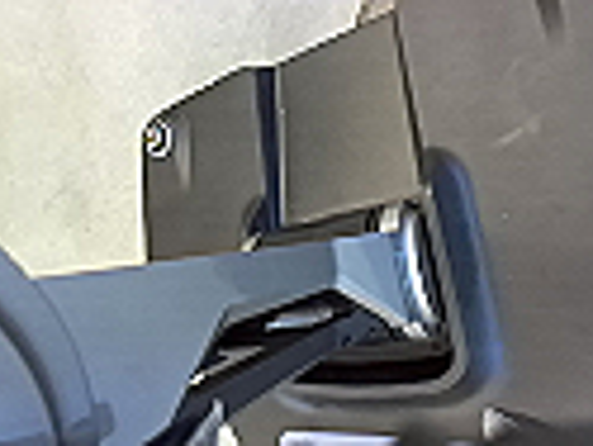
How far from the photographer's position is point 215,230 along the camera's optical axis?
1.837 ft

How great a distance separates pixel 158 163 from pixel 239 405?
0.49m

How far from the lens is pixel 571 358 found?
34.0cm

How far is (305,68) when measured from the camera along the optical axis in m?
0.57

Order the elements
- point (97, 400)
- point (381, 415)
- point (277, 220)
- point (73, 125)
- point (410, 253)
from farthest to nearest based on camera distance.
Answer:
point (73, 125)
point (277, 220)
point (381, 415)
point (410, 253)
point (97, 400)

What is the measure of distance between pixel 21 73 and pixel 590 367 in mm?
1547

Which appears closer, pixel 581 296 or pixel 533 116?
pixel 581 296

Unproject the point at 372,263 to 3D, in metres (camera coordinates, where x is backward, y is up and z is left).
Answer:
(-0.312, -0.029, -0.055)

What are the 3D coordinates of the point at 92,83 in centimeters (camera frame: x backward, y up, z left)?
(-112.8, 37.2, 54.0)

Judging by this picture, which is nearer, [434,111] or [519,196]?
[519,196]

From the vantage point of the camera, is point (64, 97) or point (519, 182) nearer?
point (519, 182)

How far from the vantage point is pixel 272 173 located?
0.54 meters

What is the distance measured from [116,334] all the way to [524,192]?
35.1cm

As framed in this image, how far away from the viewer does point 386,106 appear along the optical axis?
1.608 feet

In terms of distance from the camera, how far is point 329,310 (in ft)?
1.03

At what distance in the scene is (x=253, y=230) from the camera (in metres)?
0.52

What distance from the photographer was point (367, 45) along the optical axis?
52.8 centimetres

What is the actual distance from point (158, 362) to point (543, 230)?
0.33 metres

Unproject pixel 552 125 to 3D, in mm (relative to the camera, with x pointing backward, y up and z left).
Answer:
(-372, 85, -222)

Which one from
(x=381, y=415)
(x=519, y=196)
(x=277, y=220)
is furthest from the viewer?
(x=277, y=220)

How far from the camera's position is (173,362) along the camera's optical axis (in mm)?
162

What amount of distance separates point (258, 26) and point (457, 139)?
0.61m
